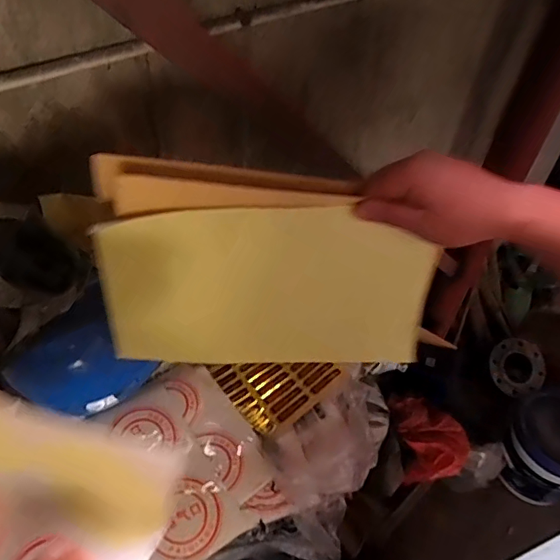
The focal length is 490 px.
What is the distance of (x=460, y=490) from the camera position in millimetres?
1756

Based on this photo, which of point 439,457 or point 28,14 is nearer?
point 28,14

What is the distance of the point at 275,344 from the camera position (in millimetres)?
600

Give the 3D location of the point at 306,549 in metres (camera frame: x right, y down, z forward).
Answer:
(0.033, 0.347, 0.654)

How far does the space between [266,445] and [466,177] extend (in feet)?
1.46

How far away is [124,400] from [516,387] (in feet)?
5.62

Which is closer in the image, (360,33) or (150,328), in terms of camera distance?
(150,328)

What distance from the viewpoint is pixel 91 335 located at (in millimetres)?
639

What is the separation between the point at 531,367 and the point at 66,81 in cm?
196.8

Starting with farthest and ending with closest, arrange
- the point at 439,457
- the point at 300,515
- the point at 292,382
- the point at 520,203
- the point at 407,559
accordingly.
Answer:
the point at 407,559
the point at 439,457
the point at 292,382
the point at 300,515
the point at 520,203

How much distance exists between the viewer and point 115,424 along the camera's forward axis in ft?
2.26

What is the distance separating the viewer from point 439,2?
106.9 cm

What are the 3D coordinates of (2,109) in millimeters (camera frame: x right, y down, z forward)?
(-389, -240, 661)

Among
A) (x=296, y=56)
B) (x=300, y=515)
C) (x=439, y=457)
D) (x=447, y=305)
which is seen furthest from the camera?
(x=447, y=305)

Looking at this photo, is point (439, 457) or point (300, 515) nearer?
point (300, 515)

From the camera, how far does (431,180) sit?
1.463 ft

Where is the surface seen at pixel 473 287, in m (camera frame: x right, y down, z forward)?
(0.714, 0.027, 1.869)

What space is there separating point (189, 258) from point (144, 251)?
50mm

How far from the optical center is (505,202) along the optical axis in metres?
0.45

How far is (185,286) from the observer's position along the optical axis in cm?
56.2

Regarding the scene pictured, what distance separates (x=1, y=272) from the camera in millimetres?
540

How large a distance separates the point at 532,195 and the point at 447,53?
0.98 m

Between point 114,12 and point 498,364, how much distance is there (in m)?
1.90
